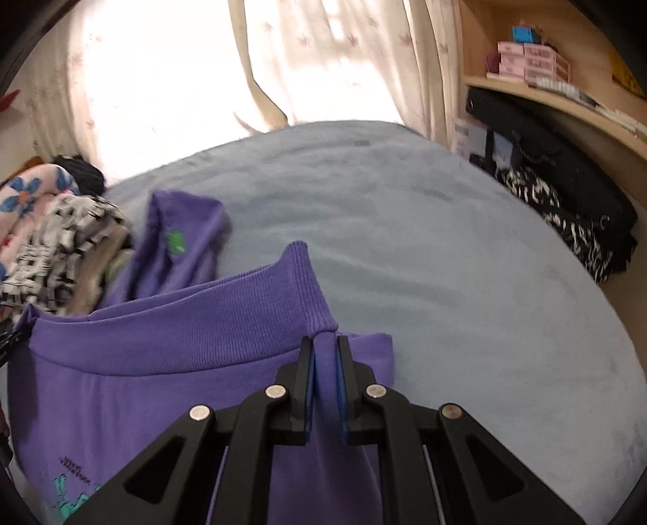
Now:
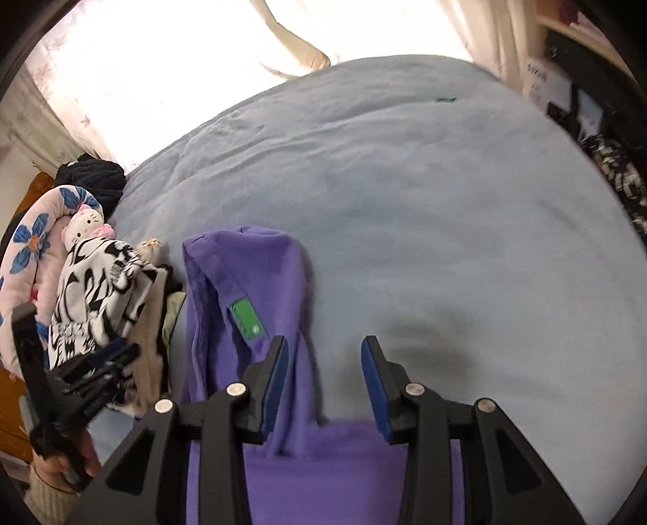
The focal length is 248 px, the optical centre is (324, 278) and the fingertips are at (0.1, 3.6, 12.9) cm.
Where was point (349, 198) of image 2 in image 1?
[268, 191]
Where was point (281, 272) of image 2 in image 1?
[208, 219]
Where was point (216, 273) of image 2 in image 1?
[167, 210]
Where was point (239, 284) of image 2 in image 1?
[178, 222]
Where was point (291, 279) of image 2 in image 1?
[213, 224]
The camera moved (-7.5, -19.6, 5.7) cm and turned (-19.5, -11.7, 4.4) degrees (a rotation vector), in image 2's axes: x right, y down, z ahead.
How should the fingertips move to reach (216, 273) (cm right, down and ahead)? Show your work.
In image 1: (167, 210)
Lens distortion: too large to triangulate
Depth ~ 26.8 cm
Right of the camera ~ -12.4 cm
Down from the camera ~ -0.6 cm
From the fingertips = (right, down, depth) - fingertips = (-12.4, -0.6, 26.8) - (0.1, 3.6, 12.9) = (-12.5, -4.2, 13.9) cm
Between the fingers? no
